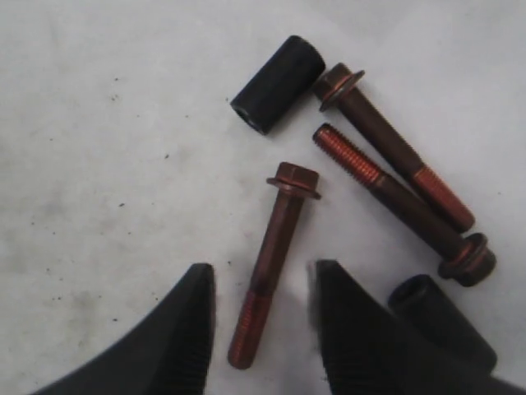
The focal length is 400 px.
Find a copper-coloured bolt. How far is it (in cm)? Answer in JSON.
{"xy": [275, 239], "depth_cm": 14.3}
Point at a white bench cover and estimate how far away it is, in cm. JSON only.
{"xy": [99, 123], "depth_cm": 15.7}
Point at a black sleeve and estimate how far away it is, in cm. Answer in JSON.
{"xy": [444, 322], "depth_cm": 13.3}
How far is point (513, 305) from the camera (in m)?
0.148
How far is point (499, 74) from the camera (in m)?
0.155
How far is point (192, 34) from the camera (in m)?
0.159
